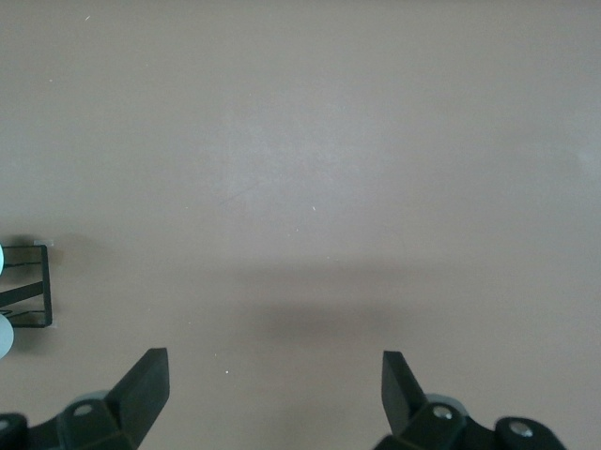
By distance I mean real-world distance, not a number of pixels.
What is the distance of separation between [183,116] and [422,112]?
0.365 m

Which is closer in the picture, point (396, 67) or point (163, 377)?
point (163, 377)

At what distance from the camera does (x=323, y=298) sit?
0.574 m

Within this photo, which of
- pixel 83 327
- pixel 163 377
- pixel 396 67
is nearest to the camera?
pixel 163 377

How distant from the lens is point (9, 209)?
1.873 ft

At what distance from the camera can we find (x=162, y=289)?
0.576 meters

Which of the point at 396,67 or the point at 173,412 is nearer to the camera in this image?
the point at 396,67

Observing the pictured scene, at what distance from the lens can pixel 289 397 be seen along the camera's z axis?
23.05 inches

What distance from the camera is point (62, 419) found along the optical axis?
0.102 metres

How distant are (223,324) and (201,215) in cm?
17.8

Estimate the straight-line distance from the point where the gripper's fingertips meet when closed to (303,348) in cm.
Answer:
43.7

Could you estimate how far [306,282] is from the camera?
1.877ft

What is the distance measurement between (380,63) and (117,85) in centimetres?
40.4

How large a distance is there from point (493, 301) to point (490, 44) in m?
0.395

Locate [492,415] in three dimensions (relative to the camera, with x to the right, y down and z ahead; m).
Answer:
(0.307, 0.307, 0.583)

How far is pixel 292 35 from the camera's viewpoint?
54.6 cm

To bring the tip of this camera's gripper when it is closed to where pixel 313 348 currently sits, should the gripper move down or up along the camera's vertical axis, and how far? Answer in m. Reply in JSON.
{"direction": "down", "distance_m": 0.135}

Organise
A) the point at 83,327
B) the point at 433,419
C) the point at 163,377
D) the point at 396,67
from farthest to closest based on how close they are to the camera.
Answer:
the point at 83,327 > the point at 396,67 > the point at 163,377 > the point at 433,419

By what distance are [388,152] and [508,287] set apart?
28.5 cm

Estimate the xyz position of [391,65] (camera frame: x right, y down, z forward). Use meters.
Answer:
(0.134, -0.245, 0.548)

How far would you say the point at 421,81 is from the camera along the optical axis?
548 mm

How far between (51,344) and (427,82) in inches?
28.62

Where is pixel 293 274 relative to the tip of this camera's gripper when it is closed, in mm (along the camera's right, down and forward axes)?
(-4, 15, 408)

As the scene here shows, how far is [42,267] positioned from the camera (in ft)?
1.875

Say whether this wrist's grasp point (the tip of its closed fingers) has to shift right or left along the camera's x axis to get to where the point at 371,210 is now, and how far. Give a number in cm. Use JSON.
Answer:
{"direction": "right", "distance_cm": 11.7}

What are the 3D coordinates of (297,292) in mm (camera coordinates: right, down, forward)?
(-9, 105, 573)

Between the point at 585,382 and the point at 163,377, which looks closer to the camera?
the point at 163,377
